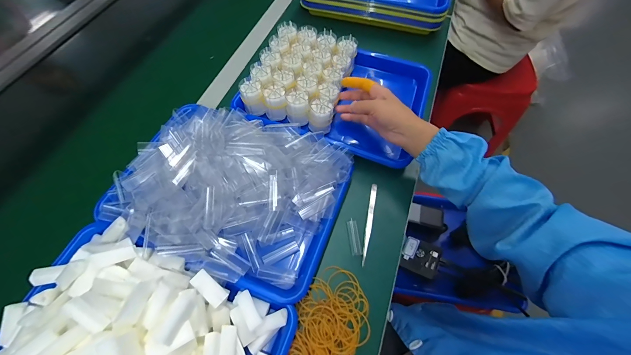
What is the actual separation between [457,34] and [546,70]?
85.9cm

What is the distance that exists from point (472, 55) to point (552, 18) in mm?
218

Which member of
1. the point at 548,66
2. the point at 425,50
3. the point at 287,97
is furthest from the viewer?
the point at 548,66

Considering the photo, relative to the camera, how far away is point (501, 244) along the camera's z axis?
357mm

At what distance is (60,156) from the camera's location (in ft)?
3.89

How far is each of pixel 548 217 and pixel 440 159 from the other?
13.9cm

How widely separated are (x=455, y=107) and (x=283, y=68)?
0.87 metres

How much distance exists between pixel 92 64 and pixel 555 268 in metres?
2.16

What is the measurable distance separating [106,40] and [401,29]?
1737mm

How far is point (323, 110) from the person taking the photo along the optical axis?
17.72 inches

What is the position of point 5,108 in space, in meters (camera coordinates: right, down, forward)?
(-1.226, -0.273, 1.087)

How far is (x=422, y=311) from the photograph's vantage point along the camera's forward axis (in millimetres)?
505

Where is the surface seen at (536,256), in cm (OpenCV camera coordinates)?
(25.0, 9.0, 31.1)

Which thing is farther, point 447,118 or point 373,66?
point 447,118

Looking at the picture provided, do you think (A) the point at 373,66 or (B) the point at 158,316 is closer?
(B) the point at 158,316

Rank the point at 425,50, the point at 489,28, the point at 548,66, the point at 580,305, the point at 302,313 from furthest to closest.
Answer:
1. the point at 548,66
2. the point at 489,28
3. the point at 425,50
4. the point at 302,313
5. the point at 580,305

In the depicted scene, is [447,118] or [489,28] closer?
[489,28]

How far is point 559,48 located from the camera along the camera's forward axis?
1.27 m

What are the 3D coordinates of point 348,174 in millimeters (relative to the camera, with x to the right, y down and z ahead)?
(53, -4, 434)

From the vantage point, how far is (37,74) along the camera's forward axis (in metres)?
1.39

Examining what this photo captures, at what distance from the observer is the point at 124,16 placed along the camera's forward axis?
1603 millimetres

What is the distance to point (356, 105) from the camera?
454mm

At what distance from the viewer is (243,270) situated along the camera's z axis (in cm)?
37.7
